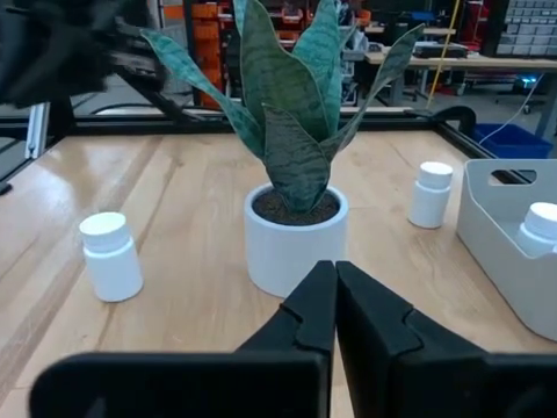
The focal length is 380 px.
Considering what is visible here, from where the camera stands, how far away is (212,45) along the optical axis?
7.892 ft

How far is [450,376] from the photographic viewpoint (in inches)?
1.57

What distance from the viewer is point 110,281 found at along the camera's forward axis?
324 mm

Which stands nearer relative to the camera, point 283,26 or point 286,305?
point 286,305

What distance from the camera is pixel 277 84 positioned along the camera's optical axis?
23.0cm

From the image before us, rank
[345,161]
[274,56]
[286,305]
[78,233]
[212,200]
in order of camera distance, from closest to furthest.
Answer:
[286,305]
[274,56]
[78,233]
[212,200]
[345,161]

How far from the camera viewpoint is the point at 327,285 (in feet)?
0.279

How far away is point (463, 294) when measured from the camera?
336 millimetres

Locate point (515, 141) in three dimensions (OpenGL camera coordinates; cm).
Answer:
(169.5, 48.5, -258.4)

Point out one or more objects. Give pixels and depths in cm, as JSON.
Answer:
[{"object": "plain white round pot", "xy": [294, 237], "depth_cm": 30.5}]

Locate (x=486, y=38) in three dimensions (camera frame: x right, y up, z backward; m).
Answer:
(1.342, 1.096, -2.337)

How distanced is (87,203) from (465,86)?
4939 millimetres

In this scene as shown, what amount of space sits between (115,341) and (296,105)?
0.227m

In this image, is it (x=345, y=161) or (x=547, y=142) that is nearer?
(x=345, y=161)

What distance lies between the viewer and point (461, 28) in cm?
404.3

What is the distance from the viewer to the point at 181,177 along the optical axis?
1.858ft

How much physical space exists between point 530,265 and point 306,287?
27.9 cm

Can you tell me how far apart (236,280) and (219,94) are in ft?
0.566
